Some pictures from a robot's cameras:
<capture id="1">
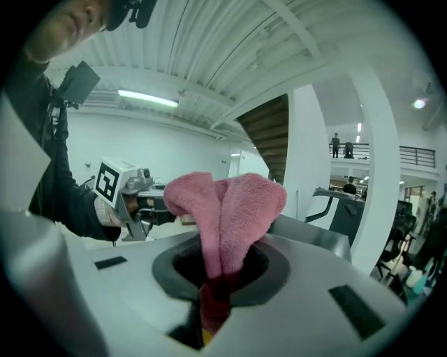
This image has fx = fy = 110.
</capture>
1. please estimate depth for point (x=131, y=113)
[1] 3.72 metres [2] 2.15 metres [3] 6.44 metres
2
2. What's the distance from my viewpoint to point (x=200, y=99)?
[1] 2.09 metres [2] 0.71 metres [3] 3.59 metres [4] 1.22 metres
1
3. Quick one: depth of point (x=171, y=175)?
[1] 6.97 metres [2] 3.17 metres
2
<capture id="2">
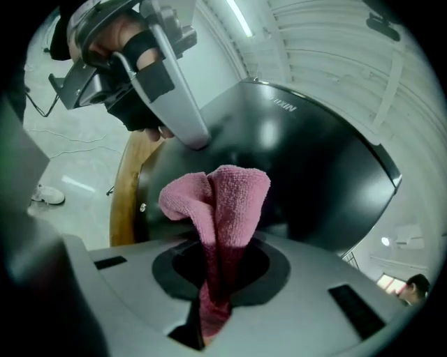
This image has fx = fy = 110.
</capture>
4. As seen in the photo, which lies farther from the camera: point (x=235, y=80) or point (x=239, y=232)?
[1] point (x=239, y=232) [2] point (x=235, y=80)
2
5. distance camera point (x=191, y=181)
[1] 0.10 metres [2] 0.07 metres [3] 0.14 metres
1
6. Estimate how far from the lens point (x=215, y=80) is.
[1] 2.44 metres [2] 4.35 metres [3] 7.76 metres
1
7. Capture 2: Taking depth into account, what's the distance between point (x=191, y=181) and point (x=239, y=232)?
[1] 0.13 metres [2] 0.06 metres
2
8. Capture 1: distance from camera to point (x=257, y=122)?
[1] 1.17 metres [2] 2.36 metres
2
